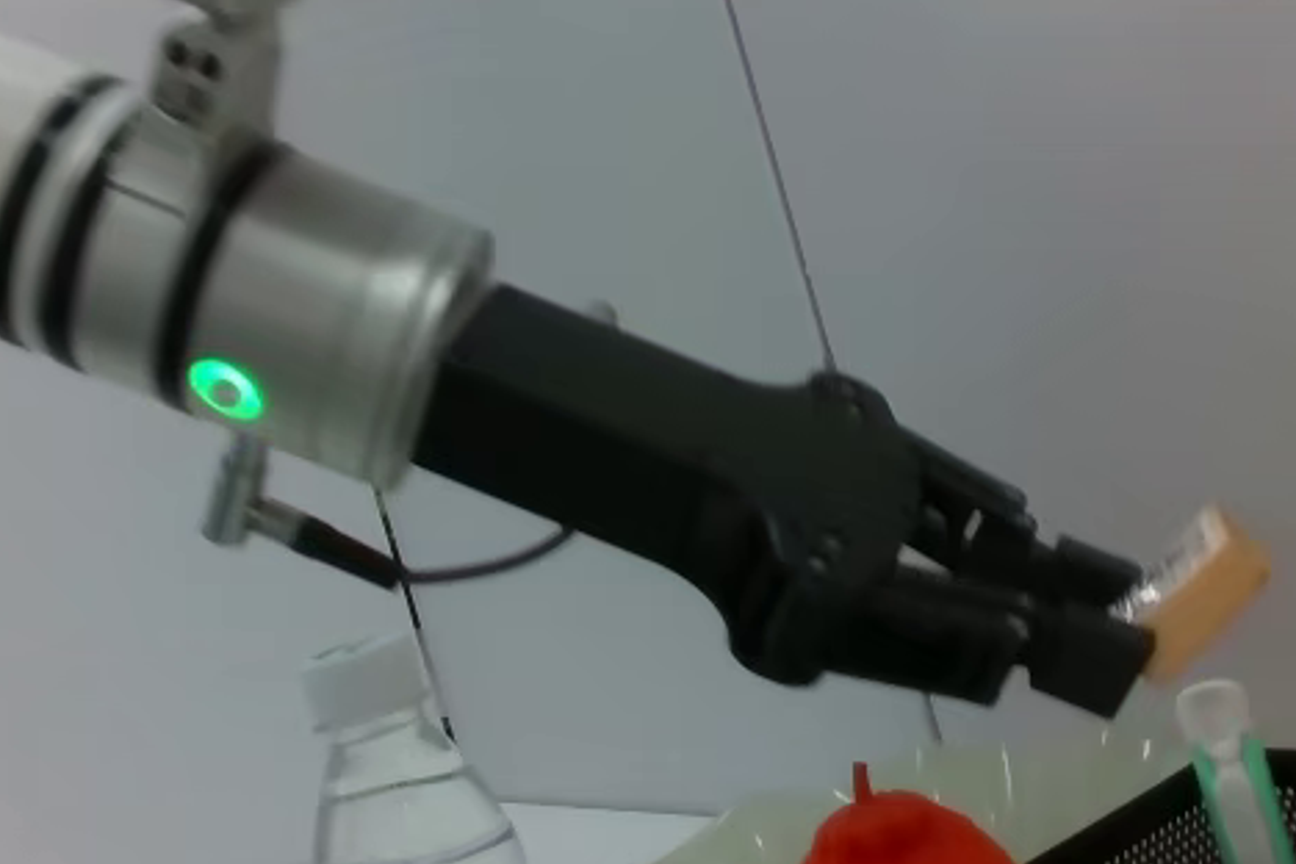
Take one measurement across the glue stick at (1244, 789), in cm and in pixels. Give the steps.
Physical size ~ 1.6 cm
Opposite edges: (1202, 802), (1271, 781)
Size in pixels = sqrt((1271 - 1202)**2 + (802 - 781)**2) = 72 px
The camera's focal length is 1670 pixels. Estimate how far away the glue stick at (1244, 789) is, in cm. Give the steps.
Depth = focal length * physical size / size in pixels = 1670 * 1.6 / 72 = 37.1 cm
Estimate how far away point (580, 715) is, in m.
0.922
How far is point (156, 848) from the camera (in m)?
0.934
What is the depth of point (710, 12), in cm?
70.8
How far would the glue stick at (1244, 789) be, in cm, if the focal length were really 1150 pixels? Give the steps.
Depth = focal length * physical size / size in pixels = 1150 * 1.6 / 72 = 25.6 cm
